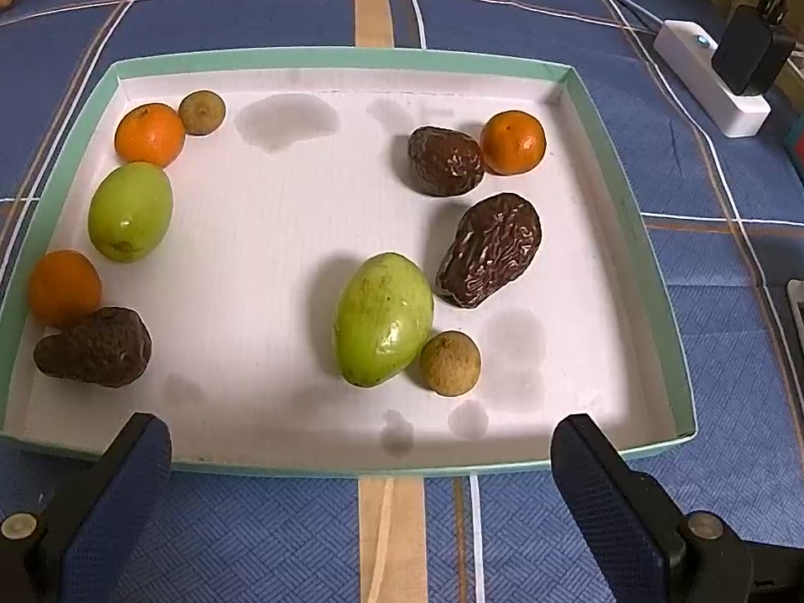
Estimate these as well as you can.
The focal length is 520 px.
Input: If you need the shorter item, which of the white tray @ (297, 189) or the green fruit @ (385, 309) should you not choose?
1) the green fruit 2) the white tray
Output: 2
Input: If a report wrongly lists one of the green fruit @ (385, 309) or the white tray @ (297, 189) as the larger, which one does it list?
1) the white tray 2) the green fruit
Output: 2
